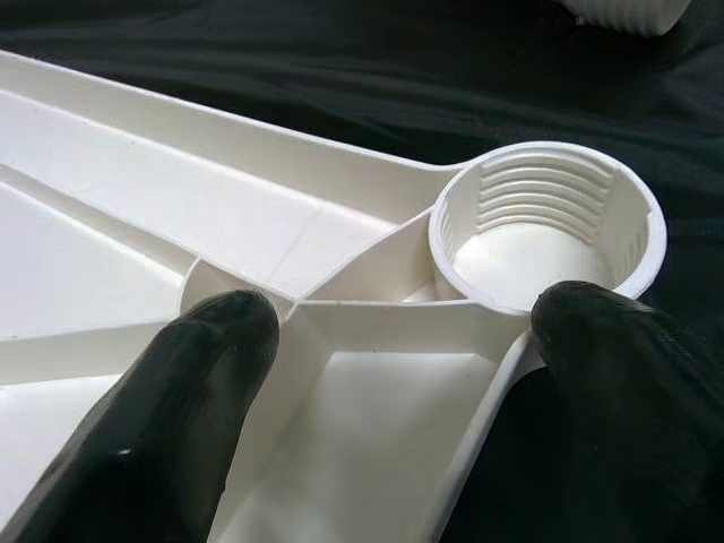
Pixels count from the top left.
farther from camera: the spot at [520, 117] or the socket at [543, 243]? the spot at [520, 117]
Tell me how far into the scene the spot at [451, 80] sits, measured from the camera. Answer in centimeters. About 20.4 cm from the camera.
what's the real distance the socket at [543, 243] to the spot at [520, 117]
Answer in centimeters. About 6.9 cm apart.
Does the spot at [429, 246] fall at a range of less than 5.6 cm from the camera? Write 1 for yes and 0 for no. 0
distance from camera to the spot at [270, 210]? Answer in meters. I'd estimate 0.185 m.
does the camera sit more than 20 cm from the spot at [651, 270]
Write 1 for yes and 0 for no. 0
